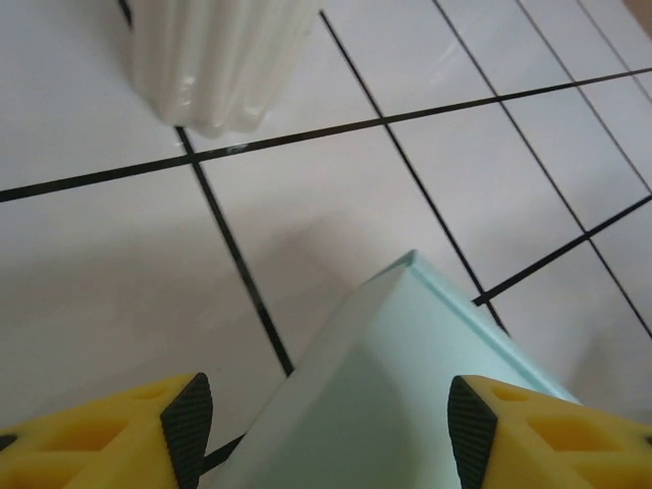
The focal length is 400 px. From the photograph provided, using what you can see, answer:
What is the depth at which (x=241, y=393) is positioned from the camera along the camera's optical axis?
13.0 cm

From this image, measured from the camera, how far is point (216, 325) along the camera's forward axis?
0.135 metres

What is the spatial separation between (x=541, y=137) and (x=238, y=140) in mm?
200

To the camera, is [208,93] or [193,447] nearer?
[193,447]

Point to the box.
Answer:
[397, 397]

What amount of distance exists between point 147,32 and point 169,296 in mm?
86

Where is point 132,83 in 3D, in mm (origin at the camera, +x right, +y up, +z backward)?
(-75, 64, -156)

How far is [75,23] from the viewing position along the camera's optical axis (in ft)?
0.513

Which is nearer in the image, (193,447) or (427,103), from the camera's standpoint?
(193,447)

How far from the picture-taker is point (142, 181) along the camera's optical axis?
143 mm

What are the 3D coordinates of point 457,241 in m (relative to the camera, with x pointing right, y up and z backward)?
(0.064, 0.002, -0.193)

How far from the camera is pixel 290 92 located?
187 millimetres

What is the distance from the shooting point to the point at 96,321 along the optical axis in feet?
0.397

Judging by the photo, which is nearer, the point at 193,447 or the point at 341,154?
the point at 193,447

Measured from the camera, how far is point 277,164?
16.9 cm

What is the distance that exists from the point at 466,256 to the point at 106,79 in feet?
0.558

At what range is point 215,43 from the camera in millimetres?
119

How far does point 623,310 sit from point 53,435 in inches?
10.43
